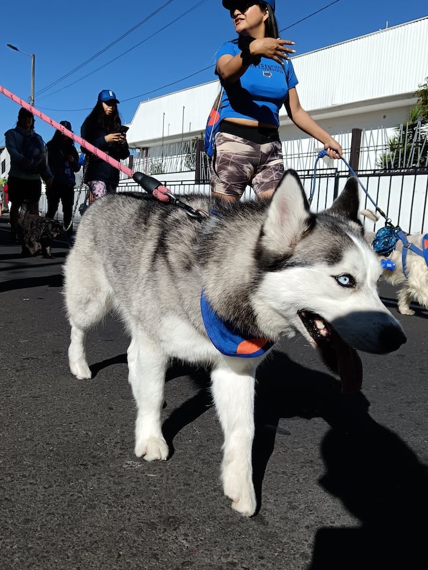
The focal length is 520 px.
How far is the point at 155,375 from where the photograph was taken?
8.03 ft

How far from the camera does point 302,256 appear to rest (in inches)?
80.0

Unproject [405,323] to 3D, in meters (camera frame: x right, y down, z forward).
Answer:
(2.27, 0.46, 6.22)

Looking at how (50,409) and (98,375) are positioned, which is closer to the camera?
(50,409)

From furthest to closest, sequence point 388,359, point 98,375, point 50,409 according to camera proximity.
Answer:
point 388,359, point 98,375, point 50,409

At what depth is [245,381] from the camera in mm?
2310

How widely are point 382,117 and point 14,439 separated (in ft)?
100

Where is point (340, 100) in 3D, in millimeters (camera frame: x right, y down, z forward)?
(7255, -10618, 30377)

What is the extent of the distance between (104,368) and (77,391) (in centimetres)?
53

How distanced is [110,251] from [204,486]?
1.53 meters

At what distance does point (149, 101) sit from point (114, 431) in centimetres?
4919

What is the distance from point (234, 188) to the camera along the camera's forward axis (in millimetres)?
3757

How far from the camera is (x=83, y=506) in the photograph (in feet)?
6.50

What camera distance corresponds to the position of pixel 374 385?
3.67 meters

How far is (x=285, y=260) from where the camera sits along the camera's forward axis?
2054 mm

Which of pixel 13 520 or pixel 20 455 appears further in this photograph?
pixel 20 455

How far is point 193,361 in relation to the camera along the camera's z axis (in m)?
2.40

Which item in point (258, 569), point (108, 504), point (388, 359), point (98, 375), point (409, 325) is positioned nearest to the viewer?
point (258, 569)

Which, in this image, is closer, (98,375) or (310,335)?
(310,335)

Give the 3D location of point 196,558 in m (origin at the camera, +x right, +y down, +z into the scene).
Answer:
(-0.06, 0.92, 1.73)

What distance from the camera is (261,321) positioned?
215 centimetres

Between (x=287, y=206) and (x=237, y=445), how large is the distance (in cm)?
102

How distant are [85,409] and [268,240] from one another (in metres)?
1.58
